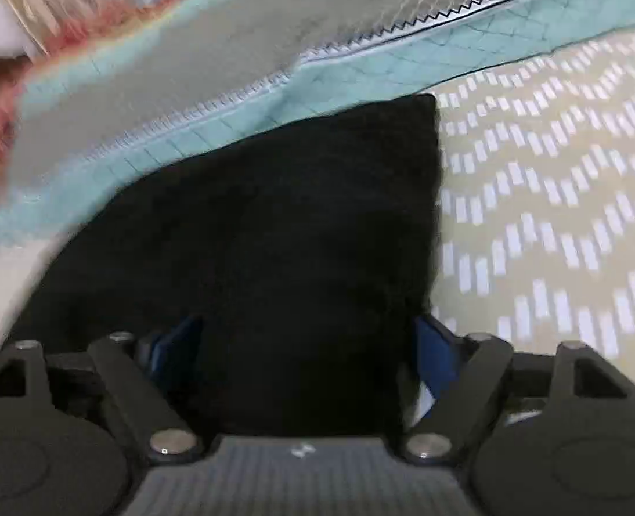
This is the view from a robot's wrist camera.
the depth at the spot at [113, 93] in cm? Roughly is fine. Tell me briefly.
Roughly 52cm.
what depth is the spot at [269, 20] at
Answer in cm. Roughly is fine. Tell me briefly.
39cm or so.
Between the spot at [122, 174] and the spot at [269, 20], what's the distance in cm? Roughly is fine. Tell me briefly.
22cm or so.
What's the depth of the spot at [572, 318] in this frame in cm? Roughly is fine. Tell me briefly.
Roughly 14cm.
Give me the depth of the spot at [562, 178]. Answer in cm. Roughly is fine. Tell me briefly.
Roughly 18cm from the viewpoint.
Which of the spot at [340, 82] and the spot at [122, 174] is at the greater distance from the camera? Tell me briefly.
I'd go with the spot at [122, 174].
